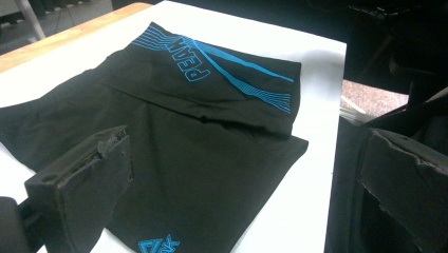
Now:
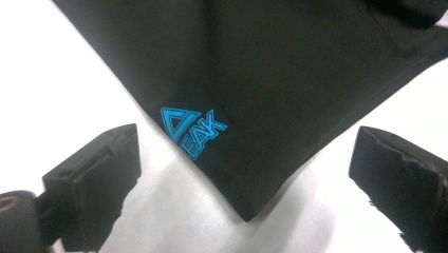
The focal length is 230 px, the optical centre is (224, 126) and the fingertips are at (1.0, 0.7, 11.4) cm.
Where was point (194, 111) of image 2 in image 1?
[159, 238]
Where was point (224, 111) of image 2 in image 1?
[177, 232]
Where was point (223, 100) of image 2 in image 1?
[175, 225]
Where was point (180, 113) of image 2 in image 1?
[150, 242]
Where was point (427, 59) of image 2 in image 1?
[291, 159]
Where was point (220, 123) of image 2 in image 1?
[175, 241]
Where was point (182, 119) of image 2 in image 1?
[152, 246]
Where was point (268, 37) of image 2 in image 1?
[196, 174]
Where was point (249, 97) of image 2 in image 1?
[191, 218]
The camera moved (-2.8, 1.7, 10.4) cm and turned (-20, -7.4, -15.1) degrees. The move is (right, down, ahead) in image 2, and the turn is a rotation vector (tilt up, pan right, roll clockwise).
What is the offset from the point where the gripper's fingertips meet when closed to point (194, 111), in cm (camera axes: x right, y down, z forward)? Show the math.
Same point in image 1: (159, 238)
Lens distortion: small
With the camera's turn undone = (159, 238) rotated by (20, 7.4, 15.1) degrees = (180, 135)
Shift in y = 135 - 111 = 24 px
Pixels from centre = 135 - 126 = 9 px
Depth = (focal length * move down - pixels from centre * move ahead) / shift = (230 * 1.7 - 9 * 10.4) / 24 = (391 - 93.6) / 24 = 297.4 / 24 = 12.4 cm
Right of the camera = (x - centre x) * depth / focal length = (194 - 224) * 12.4 / 230 = -1.6 cm
Down from the camera = (y - centre y) * depth / focal length = (111 - 126) * 12.4 / 230 = -0.8 cm
From the fingertips = (right, down, depth) - fingertips = (-1.6, -0.8, 12.4) - (1.0, 0.7, 11.4) = (-2.6, -1.5, 1.0) cm
Would the fingertips close on that exact spot? maybe
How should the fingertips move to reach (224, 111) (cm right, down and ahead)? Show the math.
Same point in image 1: (177, 232)
Lens distortion: small, but the parallax is too slight for a reliable depth
Depth ~ 12.3 cm
Right of the camera = (x - centre x) * depth / focal length = (224 - 224) * 12.3 / 230 = 0.0 cm
Down from the camera = (y - centre y) * depth / focal length = (111 - 126) * 12.3 / 230 = -0.8 cm
From the fingertips = (right, down, depth) - fingertips = (0.0, -0.8, 12.3) - (1.0, 0.7, 11.4) = (-1.0, -1.5, 0.9) cm
Would the fingertips close on that exact spot? maybe
